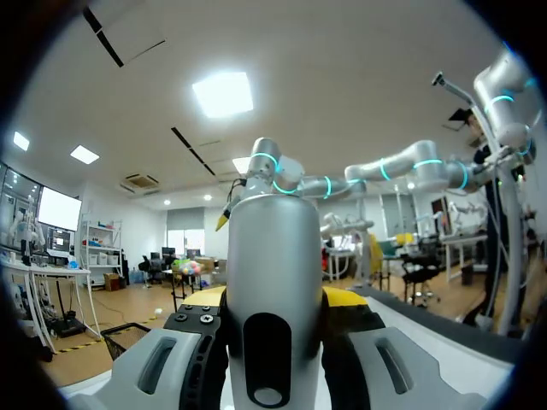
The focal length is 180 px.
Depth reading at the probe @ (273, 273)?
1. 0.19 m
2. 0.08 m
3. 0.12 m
2. 0.08 m
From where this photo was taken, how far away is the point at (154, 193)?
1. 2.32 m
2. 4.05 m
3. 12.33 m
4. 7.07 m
2. 4.05 m
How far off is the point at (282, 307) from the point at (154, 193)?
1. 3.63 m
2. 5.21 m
2. 5.21 m
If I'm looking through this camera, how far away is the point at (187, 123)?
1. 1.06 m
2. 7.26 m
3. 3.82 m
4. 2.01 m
4. 2.01 m
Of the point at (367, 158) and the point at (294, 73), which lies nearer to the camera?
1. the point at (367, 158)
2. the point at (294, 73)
2. the point at (294, 73)
